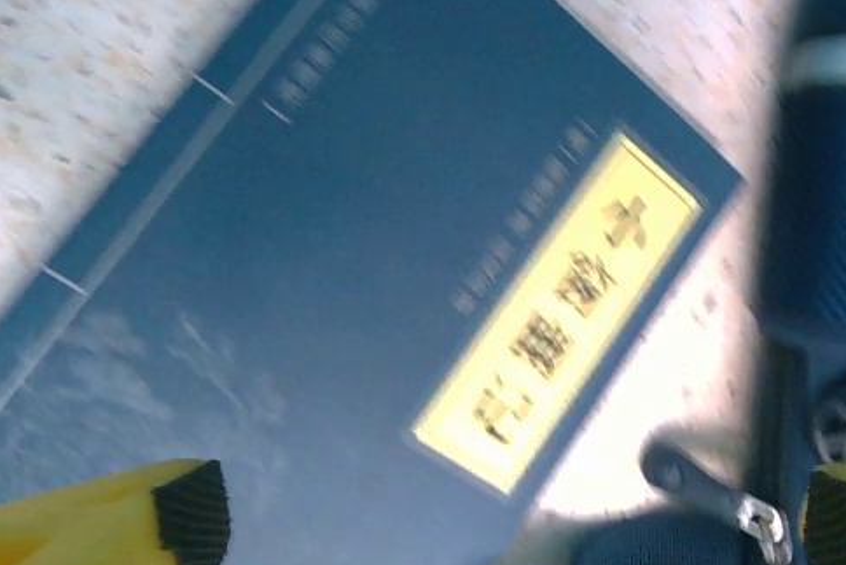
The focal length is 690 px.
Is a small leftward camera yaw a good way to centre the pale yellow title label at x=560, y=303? No
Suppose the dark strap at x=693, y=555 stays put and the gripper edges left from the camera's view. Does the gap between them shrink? No
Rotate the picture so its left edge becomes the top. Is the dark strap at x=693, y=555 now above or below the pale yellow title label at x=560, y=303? Below
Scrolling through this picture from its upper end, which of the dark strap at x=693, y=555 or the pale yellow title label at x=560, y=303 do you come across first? The pale yellow title label
